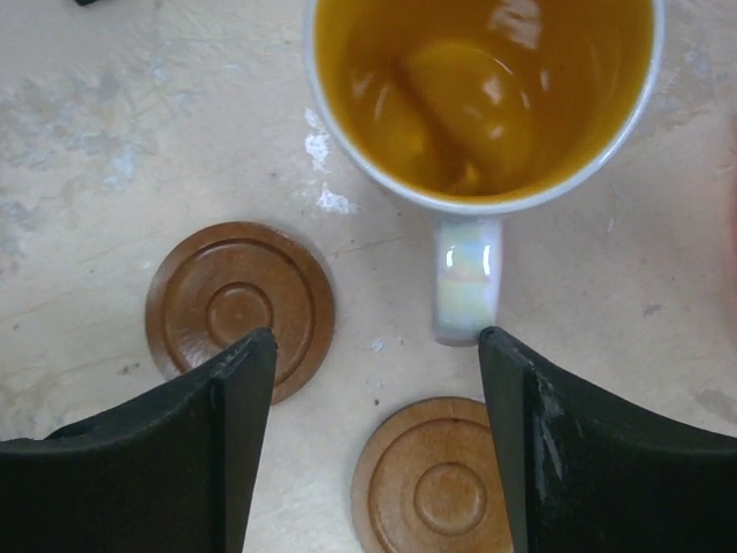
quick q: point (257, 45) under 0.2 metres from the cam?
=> no
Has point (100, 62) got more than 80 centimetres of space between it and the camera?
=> no
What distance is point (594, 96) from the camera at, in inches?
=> 5.6
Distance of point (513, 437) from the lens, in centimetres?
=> 11.5
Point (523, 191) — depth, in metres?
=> 0.124
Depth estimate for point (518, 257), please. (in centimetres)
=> 28.7
